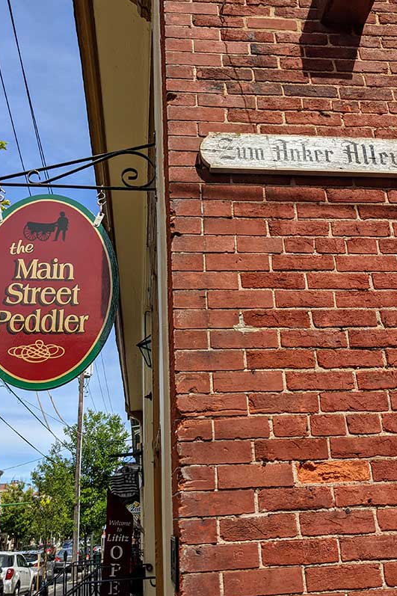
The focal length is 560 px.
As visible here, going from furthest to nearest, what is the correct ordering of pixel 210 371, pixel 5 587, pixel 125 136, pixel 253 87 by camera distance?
1. pixel 5 587
2. pixel 125 136
3. pixel 253 87
4. pixel 210 371

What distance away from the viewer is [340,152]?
8.75 feet

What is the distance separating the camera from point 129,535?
331 inches

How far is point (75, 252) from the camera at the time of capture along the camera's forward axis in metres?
3.15

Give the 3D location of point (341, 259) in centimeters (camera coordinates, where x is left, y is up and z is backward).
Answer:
(-64, 17, -251)

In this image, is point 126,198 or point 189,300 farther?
point 126,198

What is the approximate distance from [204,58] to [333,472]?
2.04 meters

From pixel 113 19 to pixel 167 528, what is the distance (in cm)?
377

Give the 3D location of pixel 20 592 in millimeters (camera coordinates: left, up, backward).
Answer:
(5802, -9605, -18124)

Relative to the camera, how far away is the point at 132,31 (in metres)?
4.51

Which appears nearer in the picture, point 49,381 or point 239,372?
point 239,372

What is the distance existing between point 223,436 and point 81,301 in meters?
1.25

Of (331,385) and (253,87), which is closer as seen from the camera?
(331,385)

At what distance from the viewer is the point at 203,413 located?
2.18m

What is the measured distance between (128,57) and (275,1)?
209 cm

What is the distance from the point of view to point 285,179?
2.62 meters

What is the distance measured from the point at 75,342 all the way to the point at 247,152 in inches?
51.8

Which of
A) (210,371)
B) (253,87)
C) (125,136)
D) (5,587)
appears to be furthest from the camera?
(5,587)

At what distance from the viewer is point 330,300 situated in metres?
2.43

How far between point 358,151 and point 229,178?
2.12 ft

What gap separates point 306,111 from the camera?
2765mm

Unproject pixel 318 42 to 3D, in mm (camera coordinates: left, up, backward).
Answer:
(-626, 1327, -2920)

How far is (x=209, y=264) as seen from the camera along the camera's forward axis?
7.93 feet
